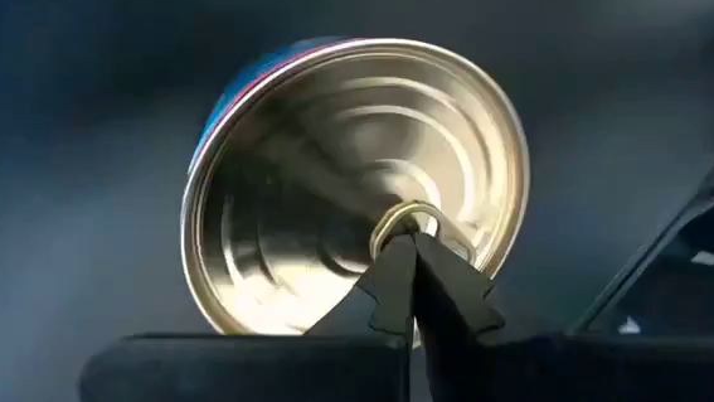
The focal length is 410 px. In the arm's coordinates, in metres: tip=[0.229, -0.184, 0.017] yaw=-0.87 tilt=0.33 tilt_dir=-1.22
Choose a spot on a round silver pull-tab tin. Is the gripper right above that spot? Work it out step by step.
Round silver pull-tab tin: at (363, 124)
Spot straight below the gripper: (391, 218)
Gap right in the image ≈ -0.007 m
Gap up in the image ≈ 0.028 m
Image right, in the arm's axes = (cos(yaw), sin(yaw)) = (cos(-0.87), sin(-0.87)) = (0.645, -0.764)
Image up, in the arm's axes = (-sin(yaw), cos(yaw)) = (0.764, 0.645)
Move = gap right × image right + gap up × image up = -0.007 × (0.645, -0.764) + 0.028 × (0.764, 0.645) = (0.017, 0.023) m
Goal = tip + move = (0.229, -0.184) + (0.017, 0.023) = (0.246, -0.161) m
Distance to move = √(0.017² + 0.023²) = 0.029 m
Lined up (within 0.02 m)? 0.029 ≥ 0.02, so no
